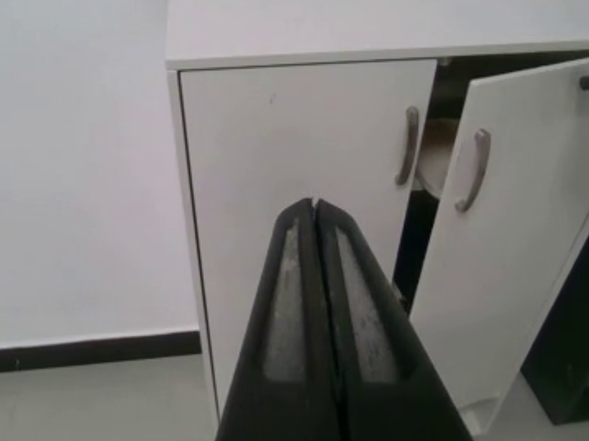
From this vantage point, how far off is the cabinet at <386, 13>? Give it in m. The camera is 0.524 meters from the cabinet at <386, 13>.
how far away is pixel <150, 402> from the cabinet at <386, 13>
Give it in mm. Around 768 millimeters, point to point.
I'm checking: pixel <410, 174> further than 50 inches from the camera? No.
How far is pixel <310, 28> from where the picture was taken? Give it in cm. That's 48.1 centimeters.
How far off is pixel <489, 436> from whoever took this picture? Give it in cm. It's 95.2 centimeters away.
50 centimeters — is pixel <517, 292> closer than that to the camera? No.
